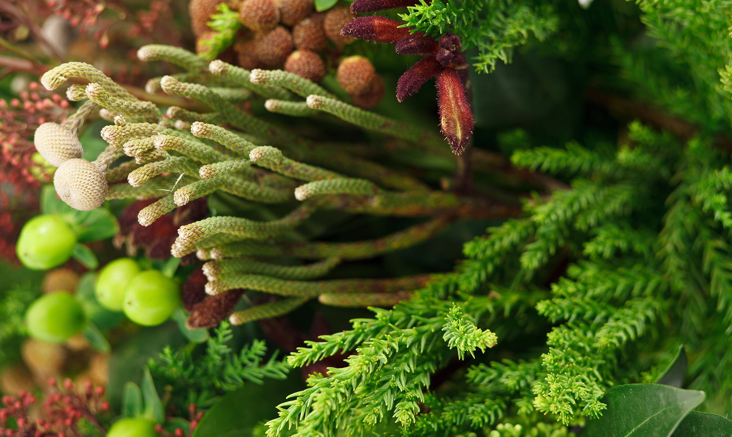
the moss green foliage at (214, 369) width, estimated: 2.0 cm
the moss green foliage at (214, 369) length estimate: 3.7 cm
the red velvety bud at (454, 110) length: 1.9 cm
